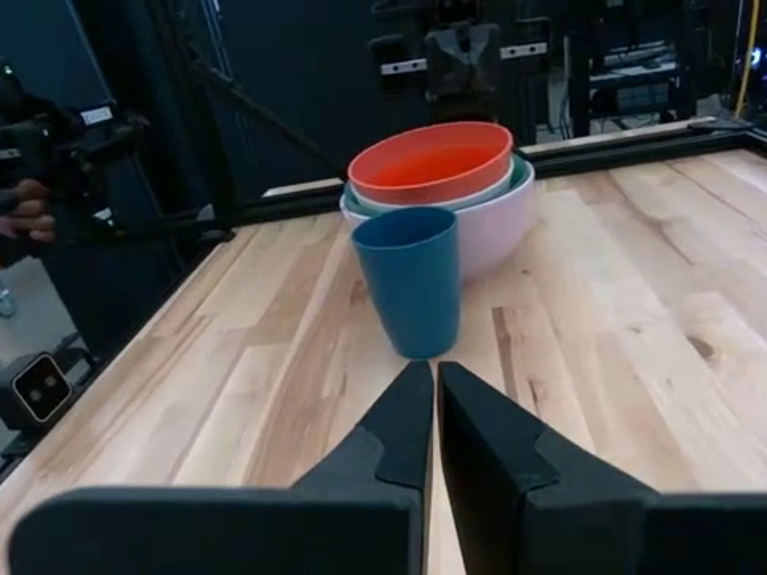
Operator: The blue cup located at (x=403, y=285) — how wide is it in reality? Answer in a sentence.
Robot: To fit around the blue cup located at (x=403, y=285), the fingers should spread 0.067 metres.
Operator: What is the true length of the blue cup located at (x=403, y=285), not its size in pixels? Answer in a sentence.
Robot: The longest side of the blue cup located at (x=403, y=285) is approximately 0.117 metres.
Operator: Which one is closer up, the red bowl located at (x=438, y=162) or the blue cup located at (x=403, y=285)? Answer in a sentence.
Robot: Measured from the camera, the closer of the red bowl located at (x=438, y=162) and the blue cup located at (x=403, y=285) is the blue cup.
